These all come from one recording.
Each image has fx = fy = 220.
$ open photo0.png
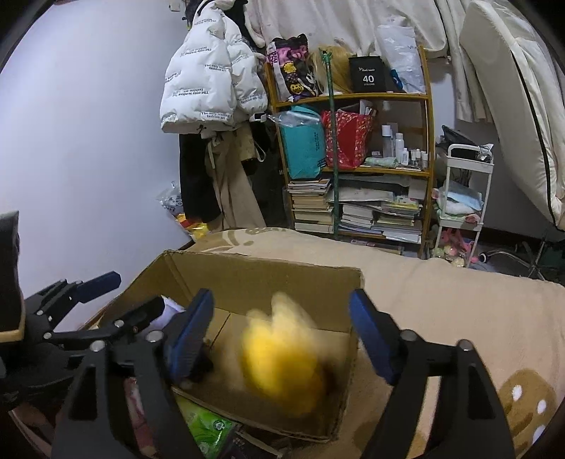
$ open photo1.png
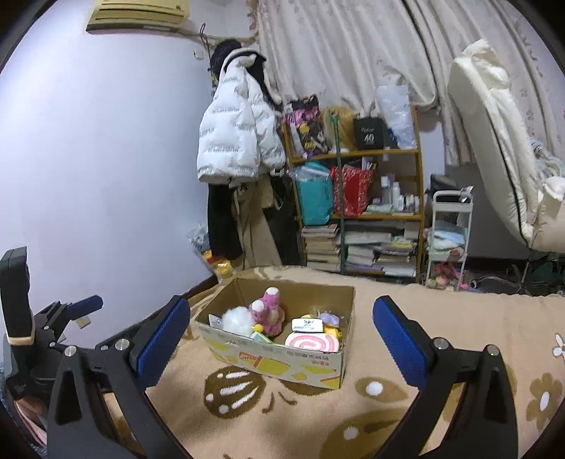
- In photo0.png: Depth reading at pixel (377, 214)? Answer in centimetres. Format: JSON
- {"estimate_cm": 97.2}
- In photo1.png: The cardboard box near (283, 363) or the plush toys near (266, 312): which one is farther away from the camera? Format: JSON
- {"estimate": "plush toys"}
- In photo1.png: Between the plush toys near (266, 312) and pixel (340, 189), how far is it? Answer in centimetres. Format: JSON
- {"estimate_cm": 82.7}
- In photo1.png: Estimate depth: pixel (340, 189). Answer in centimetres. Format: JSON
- {"estimate_cm": 103.3}
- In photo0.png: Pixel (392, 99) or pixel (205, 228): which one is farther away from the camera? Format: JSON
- {"estimate": "pixel (205, 228)"}
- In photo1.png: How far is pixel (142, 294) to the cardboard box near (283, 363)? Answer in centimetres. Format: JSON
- {"estimate_cm": 115.2}
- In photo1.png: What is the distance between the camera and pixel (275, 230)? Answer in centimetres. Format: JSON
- {"estimate_cm": 131.5}
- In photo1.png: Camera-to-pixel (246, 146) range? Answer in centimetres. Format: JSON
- {"estimate_cm": 91.1}
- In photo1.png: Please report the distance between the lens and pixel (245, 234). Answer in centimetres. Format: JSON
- {"estimate_cm": 127.5}
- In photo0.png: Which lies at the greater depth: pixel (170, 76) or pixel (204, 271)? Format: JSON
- {"estimate": "pixel (170, 76)"}
